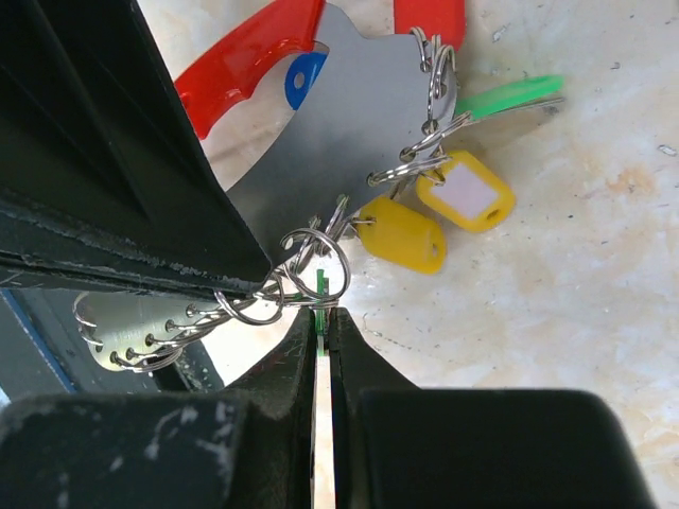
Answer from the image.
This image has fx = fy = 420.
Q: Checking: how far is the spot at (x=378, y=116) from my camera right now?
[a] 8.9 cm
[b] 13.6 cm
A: b
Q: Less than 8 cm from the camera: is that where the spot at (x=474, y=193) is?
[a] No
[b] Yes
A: a
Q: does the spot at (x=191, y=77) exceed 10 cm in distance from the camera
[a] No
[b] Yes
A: b
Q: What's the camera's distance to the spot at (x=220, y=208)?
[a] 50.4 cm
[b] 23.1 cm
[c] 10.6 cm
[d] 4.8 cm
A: c
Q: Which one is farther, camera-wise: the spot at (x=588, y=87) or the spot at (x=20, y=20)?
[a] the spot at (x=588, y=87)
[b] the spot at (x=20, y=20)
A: a
